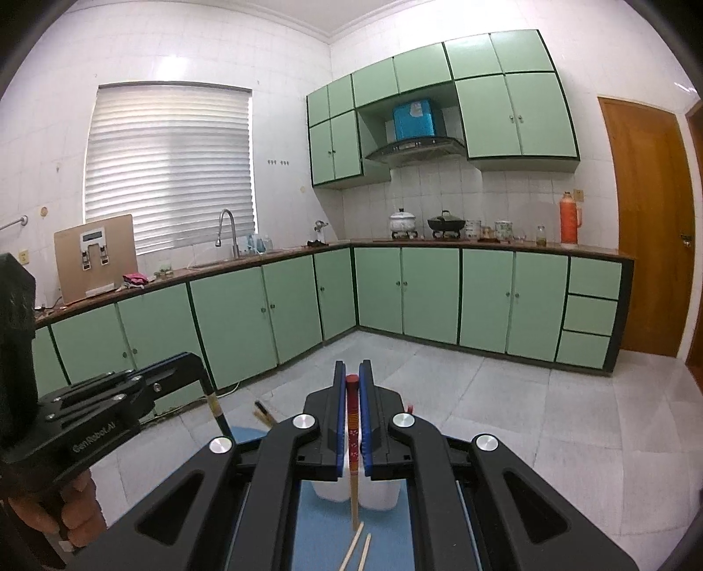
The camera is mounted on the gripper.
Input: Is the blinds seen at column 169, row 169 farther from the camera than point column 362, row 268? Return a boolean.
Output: False
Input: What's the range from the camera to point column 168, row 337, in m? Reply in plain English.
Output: Relative to the camera, point column 168, row 337 sits at a depth of 1.21 metres.
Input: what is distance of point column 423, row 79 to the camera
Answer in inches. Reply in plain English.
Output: The z-distance from the camera to point column 423, row 79 is 58 inches.
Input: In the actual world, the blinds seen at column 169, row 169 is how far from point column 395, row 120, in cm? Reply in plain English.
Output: distance from the blinds seen at column 169, row 169 to point column 395, row 120 is roughly 185 centimetres
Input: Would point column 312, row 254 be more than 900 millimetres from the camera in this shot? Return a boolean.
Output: True
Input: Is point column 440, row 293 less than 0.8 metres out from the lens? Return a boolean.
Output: False
